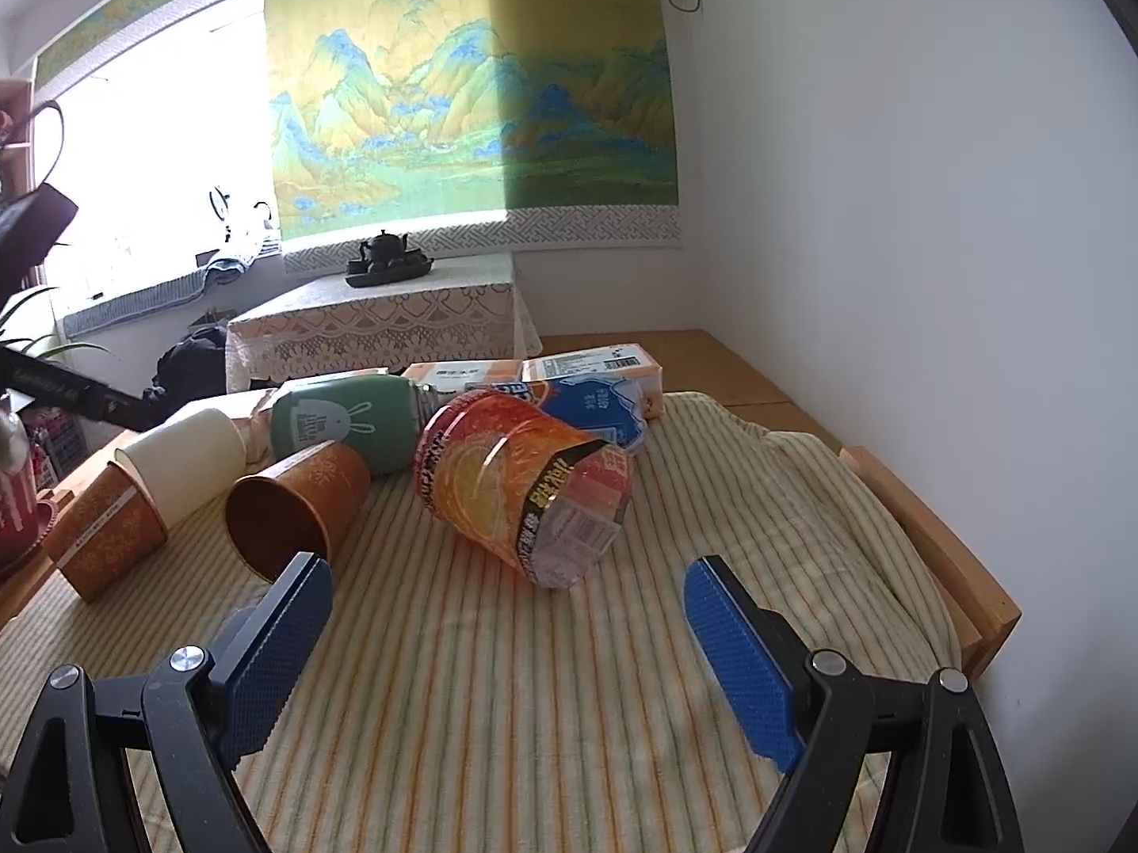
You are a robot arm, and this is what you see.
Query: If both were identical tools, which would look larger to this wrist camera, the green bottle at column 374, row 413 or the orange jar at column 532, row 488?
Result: the orange jar
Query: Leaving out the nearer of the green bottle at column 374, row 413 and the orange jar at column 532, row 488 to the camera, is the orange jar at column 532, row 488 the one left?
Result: no
